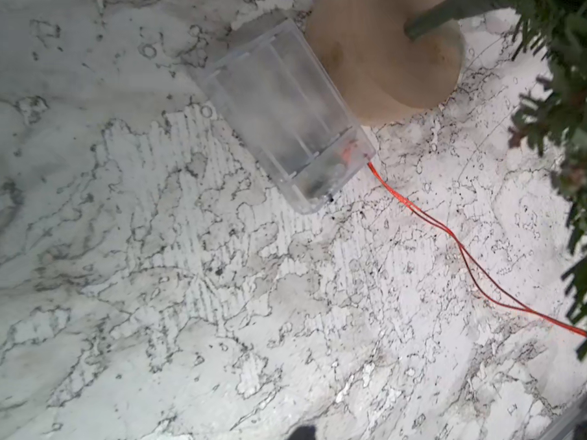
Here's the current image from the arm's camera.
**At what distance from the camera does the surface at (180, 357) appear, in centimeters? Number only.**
21.4

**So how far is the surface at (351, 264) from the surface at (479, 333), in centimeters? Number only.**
11.8

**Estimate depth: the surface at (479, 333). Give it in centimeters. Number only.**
29.0

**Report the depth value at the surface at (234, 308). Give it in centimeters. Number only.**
22.3

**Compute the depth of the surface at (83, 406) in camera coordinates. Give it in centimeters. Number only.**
20.0

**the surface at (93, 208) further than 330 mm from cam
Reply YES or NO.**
NO

